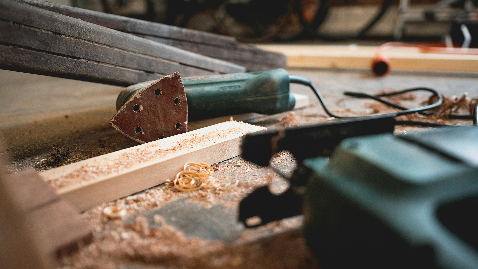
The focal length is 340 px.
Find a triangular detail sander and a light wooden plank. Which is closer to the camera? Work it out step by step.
Triangular detail sander: at (152, 110), depth: about 37.9 cm
Light wooden plank: at (144, 165), depth: about 31.0 cm
Comparison: 31.0 < 37.9
Closer: light wooden plank
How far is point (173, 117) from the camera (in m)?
0.40
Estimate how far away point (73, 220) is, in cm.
24.1
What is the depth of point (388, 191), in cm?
19.0
